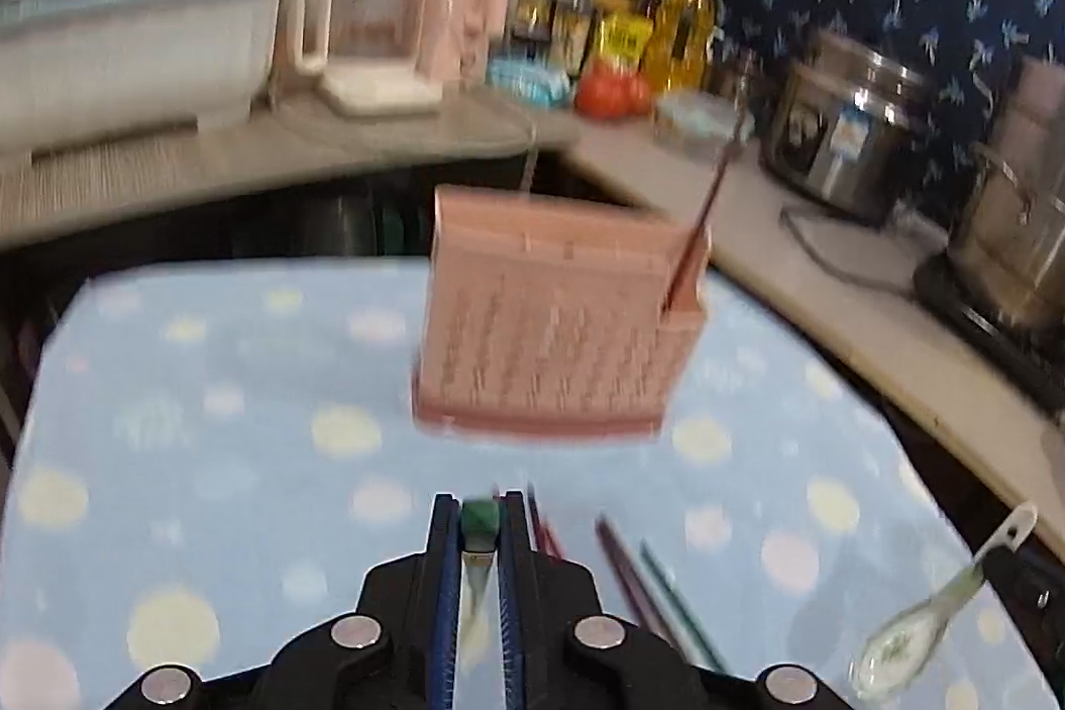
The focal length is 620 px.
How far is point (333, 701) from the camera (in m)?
0.061
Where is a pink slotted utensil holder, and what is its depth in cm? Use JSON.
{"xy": [556, 326], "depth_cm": 38.0}
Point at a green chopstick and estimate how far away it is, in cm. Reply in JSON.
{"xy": [477, 516], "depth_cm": 12.3}
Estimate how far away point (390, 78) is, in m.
0.748
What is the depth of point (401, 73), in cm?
76.2
